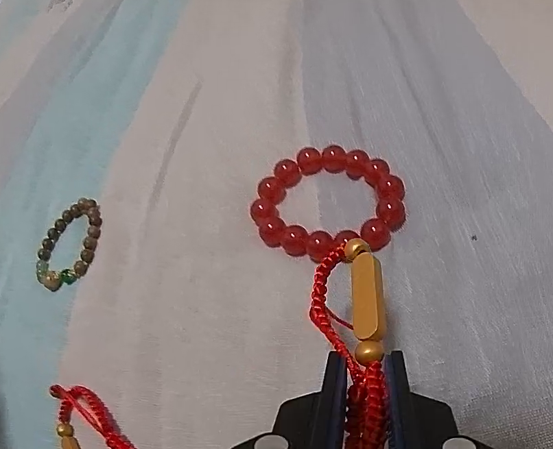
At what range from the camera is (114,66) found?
1.359ft

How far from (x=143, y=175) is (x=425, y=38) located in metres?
0.228

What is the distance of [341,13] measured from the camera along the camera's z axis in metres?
0.346

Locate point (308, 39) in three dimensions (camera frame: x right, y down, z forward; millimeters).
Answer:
(20, -153, 327)

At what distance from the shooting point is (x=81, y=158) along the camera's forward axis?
32.0 centimetres

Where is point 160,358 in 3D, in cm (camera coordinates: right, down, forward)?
(-5.9, 6.3, 19.4)

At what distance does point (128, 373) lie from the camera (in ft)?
0.635

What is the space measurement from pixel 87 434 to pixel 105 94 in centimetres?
30.8

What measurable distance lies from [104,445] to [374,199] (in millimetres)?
184

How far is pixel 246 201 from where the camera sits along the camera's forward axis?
235 mm

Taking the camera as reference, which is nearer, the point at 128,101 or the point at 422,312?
the point at 422,312

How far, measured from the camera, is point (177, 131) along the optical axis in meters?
0.296

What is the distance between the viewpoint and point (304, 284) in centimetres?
19.5

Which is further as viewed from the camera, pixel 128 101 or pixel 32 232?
pixel 128 101

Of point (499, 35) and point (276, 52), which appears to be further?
point (276, 52)

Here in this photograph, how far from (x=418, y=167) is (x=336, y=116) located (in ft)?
0.219

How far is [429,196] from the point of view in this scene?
203mm

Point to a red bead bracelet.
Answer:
(331,203)
